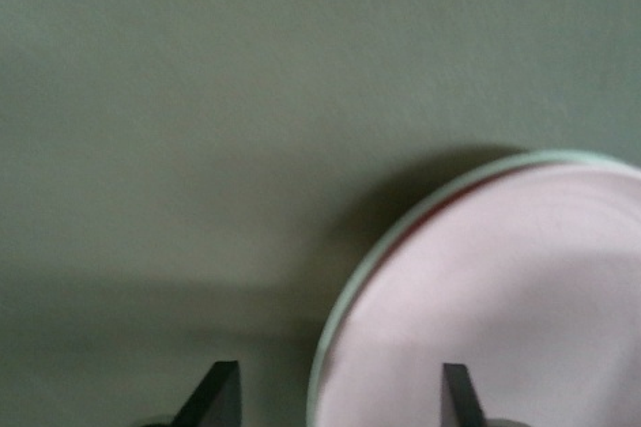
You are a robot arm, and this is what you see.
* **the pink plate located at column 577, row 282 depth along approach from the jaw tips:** 5.4 centimeters
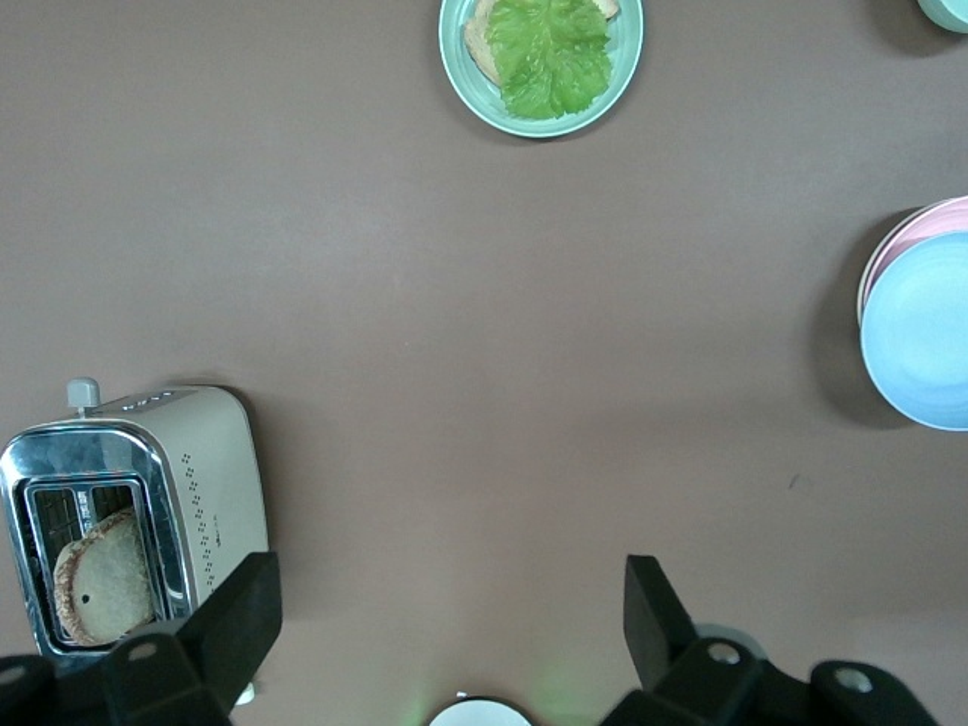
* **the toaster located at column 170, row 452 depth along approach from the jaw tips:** 33.7 centimeters
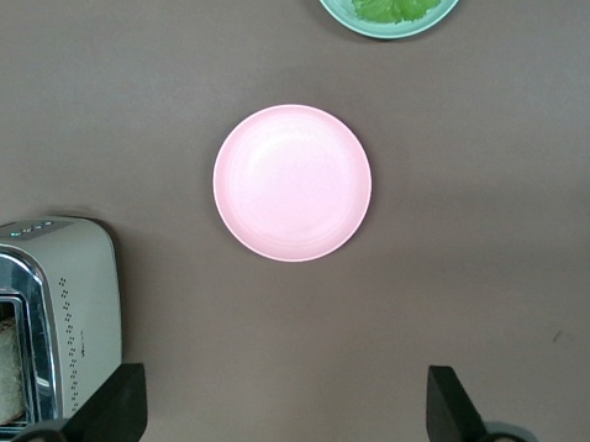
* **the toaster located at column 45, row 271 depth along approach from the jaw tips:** 31.3 centimeters
